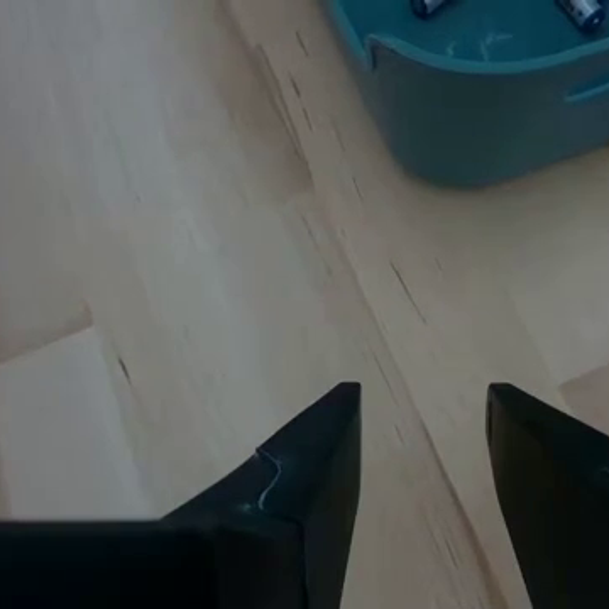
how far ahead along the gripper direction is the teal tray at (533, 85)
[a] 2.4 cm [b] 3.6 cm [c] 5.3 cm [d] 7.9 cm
[c] 5.3 cm
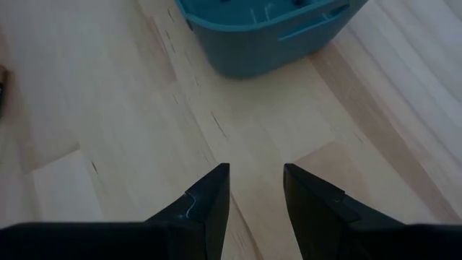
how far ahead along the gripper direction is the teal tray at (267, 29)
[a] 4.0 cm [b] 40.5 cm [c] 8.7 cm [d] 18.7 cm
[a] 4.0 cm
